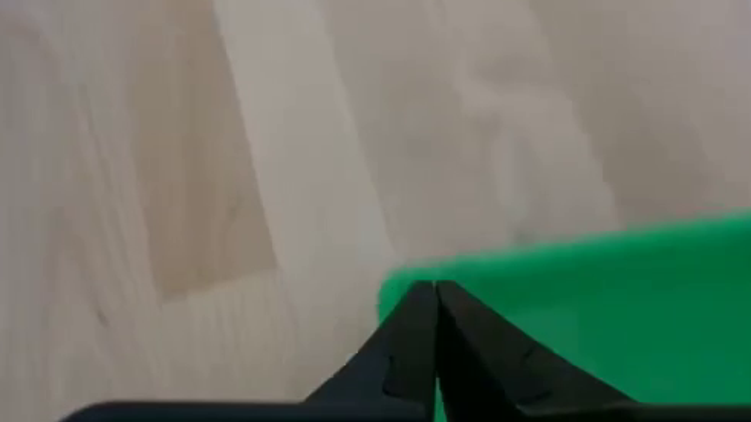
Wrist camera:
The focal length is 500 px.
**Should you shift left or right to be lined up with the green basket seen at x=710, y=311?
A) right
B) left**
A)

**How much further along its pointing direction must the tool tip go to reach the level of the green basket?
A) 2.6in
B) 1.5in
C) 4.4in**
A)

